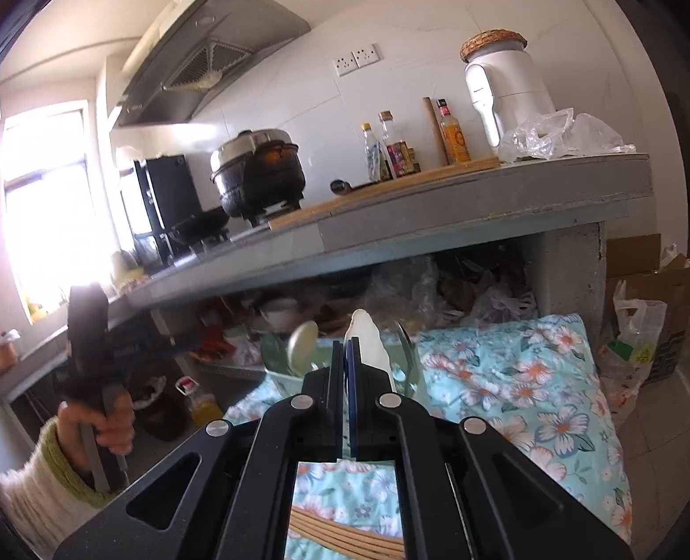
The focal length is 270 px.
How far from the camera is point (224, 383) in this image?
3.536ft

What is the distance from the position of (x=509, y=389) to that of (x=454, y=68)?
0.950 metres

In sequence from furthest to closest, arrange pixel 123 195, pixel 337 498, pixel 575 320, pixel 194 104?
pixel 123 195
pixel 194 104
pixel 575 320
pixel 337 498

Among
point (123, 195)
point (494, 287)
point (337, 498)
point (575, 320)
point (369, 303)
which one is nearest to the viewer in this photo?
point (337, 498)

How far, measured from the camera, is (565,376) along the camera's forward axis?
0.266 meters

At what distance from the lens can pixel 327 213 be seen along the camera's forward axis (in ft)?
1.461

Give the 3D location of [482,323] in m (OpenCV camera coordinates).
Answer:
(0.317, 0.100, 0.566)

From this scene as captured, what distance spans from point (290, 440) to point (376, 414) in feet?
0.091

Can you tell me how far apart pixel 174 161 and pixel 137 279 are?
670 millimetres

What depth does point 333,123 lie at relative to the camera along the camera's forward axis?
914mm

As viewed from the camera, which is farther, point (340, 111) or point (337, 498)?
point (340, 111)

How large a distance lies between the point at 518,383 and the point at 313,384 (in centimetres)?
33.9

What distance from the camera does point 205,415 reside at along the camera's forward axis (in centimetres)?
94.4

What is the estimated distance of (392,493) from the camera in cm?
22.5

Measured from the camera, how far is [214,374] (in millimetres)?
1074

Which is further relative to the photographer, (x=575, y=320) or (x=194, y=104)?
(x=194, y=104)

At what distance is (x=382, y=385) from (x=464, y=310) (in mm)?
666

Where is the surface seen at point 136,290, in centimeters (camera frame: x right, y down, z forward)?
(-88.8, 4.3, 90.8)

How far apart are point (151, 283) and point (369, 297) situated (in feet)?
2.556

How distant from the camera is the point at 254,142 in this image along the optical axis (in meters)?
0.648

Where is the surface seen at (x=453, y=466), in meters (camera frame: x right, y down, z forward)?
(0.031, 0.053, 0.060)

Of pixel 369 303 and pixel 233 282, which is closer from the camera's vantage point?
pixel 233 282

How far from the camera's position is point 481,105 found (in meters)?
0.508
